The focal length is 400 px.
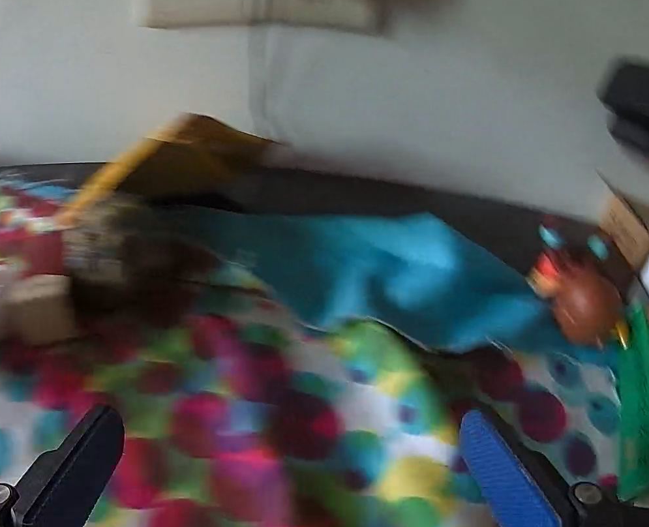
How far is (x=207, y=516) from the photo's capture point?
0.375 ft

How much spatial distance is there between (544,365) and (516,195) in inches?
7.40

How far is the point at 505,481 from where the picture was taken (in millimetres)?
79

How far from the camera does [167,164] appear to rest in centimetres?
18.8

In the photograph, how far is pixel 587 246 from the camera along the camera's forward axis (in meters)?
0.292

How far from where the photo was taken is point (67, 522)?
61 millimetres

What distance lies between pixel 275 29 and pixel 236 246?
0.550ft

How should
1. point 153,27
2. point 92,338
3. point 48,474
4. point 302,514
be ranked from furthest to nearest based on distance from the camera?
point 153,27 > point 92,338 > point 302,514 > point 48,474

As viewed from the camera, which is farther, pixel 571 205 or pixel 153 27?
pixel 571 205

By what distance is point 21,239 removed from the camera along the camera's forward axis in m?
0.219

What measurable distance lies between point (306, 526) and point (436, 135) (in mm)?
280

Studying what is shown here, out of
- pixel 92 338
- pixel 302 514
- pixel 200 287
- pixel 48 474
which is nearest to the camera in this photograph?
pixel 48 474

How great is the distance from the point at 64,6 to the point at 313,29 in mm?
207

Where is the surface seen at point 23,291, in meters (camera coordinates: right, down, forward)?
(-0.136, 0.011, 0.146)

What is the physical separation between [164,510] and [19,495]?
0.236 feet

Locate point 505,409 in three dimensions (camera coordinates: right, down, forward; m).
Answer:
(0.083, 0.064, 0.160)

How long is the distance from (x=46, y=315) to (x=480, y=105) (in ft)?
1.032

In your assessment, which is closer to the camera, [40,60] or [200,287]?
[200,287]

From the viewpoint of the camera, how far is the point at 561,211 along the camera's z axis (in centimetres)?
32.9

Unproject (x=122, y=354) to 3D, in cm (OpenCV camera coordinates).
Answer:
(-9.2, 4.1, 16.3)

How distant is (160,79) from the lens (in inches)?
10.87

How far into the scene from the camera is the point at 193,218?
229 mm

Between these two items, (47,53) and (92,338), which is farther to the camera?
(47,53)
